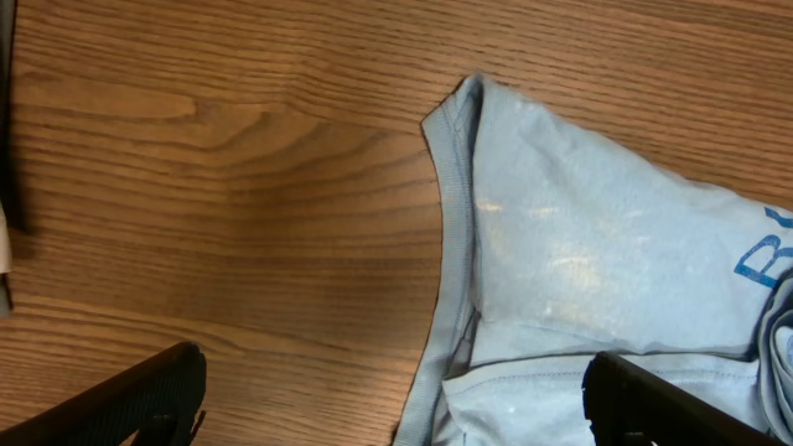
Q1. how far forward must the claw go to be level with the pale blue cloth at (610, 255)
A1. 116mm.

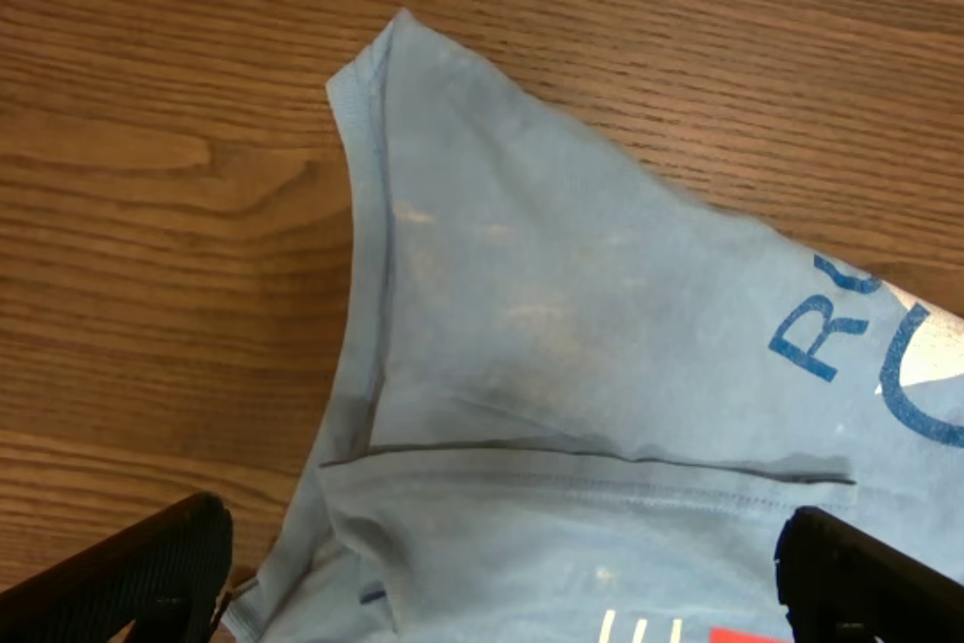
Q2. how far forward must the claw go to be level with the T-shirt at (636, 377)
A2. 114mm.

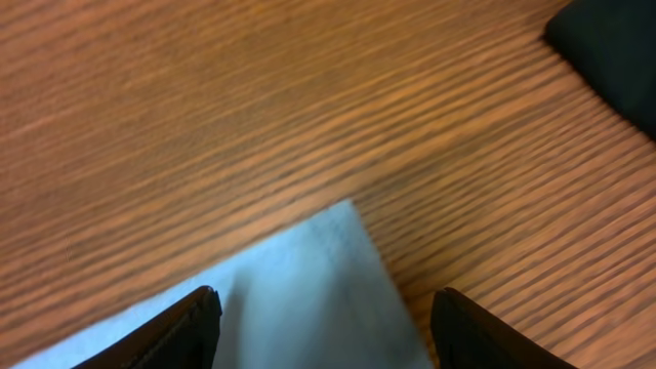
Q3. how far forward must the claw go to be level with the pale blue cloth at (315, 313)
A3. 11mm.

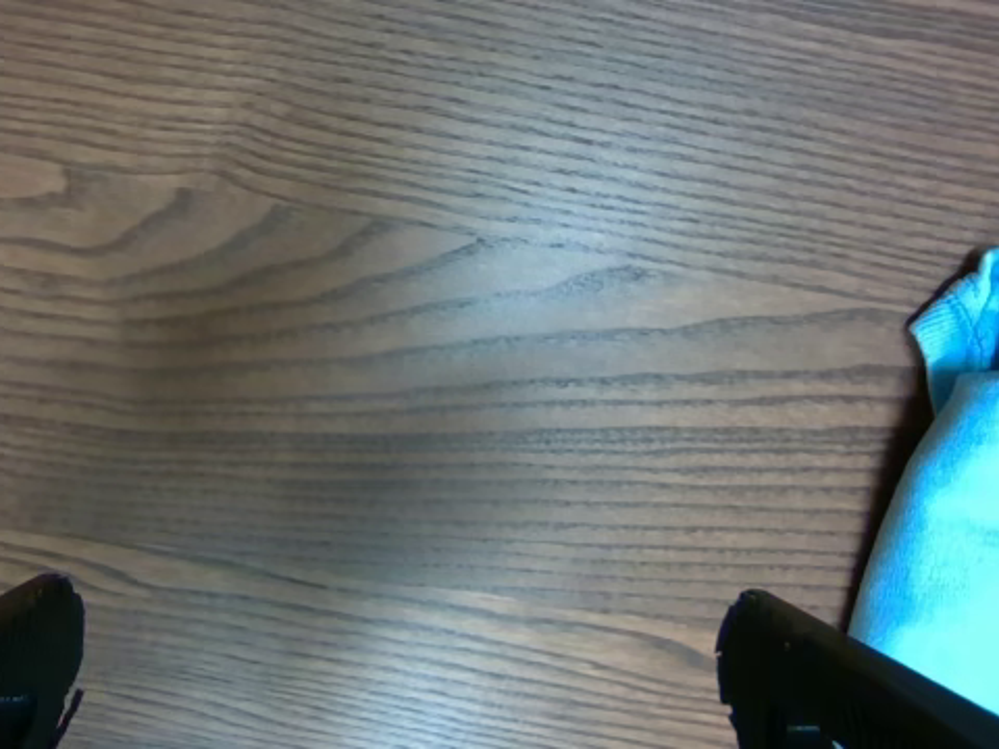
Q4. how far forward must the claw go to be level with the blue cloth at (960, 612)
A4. 89mm.

